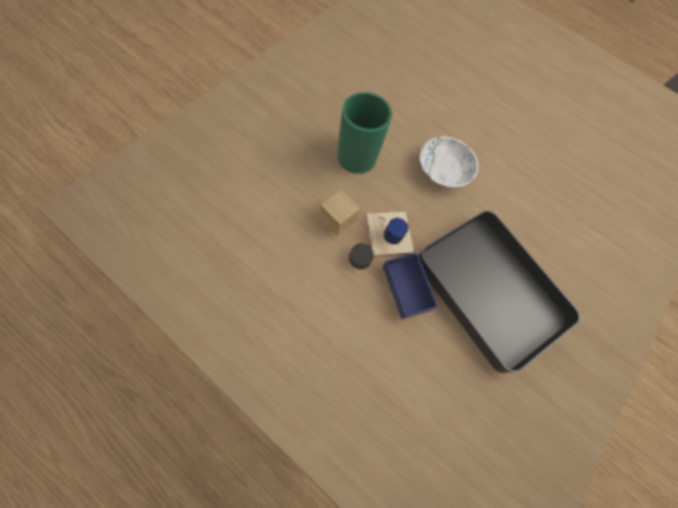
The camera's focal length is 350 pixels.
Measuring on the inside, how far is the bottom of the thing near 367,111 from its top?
122 mm

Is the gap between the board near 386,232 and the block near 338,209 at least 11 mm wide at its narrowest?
Yes

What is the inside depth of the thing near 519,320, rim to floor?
32 mm

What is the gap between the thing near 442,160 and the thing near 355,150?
79 mm

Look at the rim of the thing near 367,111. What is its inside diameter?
76 mm

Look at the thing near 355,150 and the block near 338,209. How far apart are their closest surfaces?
71 mm

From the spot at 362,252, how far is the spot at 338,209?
84 mm

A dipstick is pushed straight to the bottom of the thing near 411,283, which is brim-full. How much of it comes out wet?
27 mm

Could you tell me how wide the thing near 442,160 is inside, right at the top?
112 mm

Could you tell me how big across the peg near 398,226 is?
37 mm

